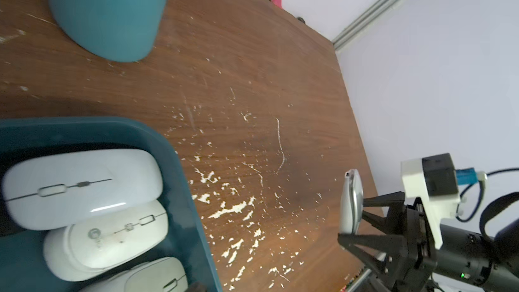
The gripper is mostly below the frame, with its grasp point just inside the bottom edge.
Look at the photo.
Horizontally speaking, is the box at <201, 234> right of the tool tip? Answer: No.
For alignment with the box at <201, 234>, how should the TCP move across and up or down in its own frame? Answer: Left 3.3 in, then down 2.7 in.
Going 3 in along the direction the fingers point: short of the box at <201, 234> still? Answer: Yes.
